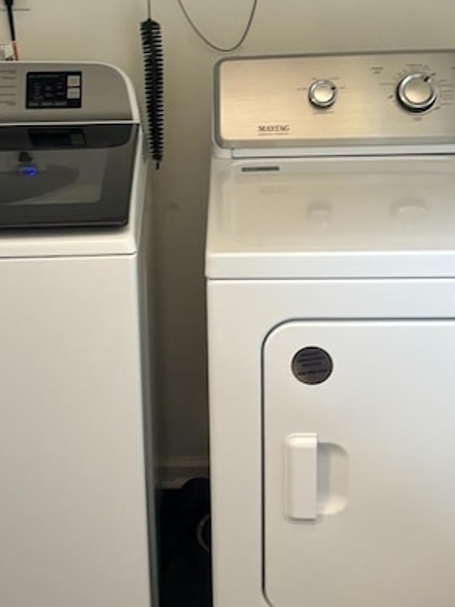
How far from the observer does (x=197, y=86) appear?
2156 millimetres

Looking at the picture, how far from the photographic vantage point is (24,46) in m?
2.11

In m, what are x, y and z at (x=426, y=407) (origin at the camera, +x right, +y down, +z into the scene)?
(0.29, 0.15, 1.52)

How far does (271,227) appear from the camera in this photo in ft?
4.95

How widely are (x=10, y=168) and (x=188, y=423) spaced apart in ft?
3.09

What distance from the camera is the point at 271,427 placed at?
5.01 ft

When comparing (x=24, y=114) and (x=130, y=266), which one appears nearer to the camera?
(x=130, y=266)

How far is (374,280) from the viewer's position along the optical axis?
1.44 metres

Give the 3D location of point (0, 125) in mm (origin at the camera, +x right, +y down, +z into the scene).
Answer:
(-430, -336, 1906)

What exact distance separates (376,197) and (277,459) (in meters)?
0.44

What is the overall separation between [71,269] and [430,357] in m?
0.54

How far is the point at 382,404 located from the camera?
1.52m

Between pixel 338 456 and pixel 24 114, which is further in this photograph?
pixel 24 114

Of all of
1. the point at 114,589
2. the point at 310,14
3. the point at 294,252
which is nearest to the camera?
the point at 294,252

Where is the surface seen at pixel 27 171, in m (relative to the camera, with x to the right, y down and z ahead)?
(-0.33, -0.22, 1.68)

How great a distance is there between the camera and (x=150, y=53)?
205cm

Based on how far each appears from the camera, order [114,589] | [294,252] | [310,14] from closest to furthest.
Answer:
[294,252]
[114,589]
[310,14]

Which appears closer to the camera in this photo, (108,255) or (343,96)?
(108,255)

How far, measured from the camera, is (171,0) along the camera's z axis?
2.09 metres

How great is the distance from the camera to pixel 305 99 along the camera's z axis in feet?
6.00

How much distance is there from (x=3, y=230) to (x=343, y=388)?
1.79 ft

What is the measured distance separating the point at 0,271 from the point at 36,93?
1.85ft

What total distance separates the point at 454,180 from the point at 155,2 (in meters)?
0.77
